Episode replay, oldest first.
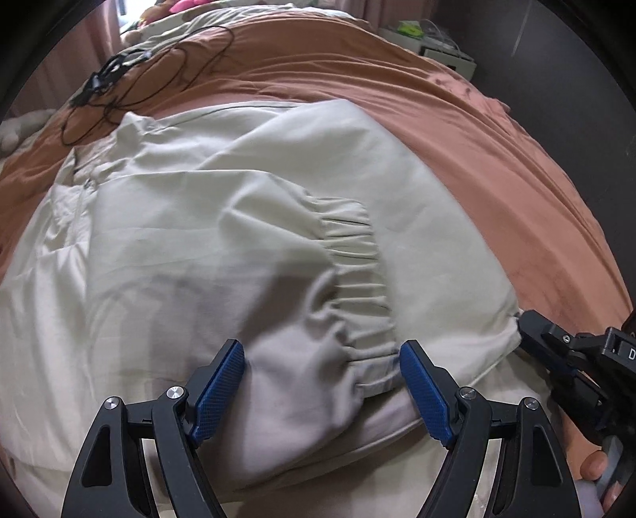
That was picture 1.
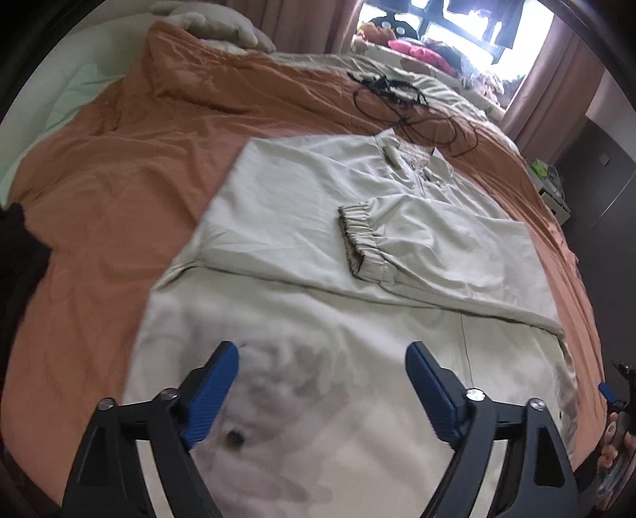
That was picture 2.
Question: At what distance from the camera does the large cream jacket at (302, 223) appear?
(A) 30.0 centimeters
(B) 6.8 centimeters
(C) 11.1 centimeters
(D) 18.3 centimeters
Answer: (A)

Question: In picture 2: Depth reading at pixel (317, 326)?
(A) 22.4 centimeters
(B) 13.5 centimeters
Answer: (A)

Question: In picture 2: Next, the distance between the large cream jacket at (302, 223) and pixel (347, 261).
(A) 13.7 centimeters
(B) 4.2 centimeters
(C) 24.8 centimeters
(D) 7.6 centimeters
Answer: (D)

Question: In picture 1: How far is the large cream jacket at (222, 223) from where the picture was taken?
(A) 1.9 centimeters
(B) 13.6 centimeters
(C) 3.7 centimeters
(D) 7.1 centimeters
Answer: (B)

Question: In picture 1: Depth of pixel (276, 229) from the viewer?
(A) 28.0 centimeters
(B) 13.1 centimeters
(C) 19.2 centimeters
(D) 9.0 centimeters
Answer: (B)

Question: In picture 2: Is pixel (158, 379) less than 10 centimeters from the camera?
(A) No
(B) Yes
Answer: (A)

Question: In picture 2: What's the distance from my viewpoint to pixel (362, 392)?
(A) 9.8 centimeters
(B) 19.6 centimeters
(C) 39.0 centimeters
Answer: (B)

